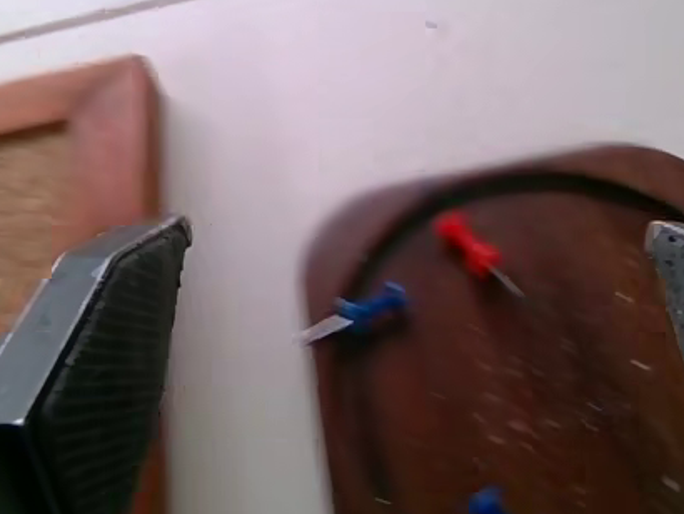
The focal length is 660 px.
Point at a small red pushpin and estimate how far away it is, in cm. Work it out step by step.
Position in the image: (482, 257)
Endpoints: (439, 216), (520, 297)
Apparent size = sqrt((520 - 439)^2 + (297 - 216)^2) = 115 px
Actual size ≈ 2.5 cm
Depth = focal length * actual size / apparent size = 660 * 2.5 / 115 = 14.3 cm
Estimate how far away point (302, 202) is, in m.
0.157
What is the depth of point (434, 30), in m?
0.181
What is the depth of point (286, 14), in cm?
19.0
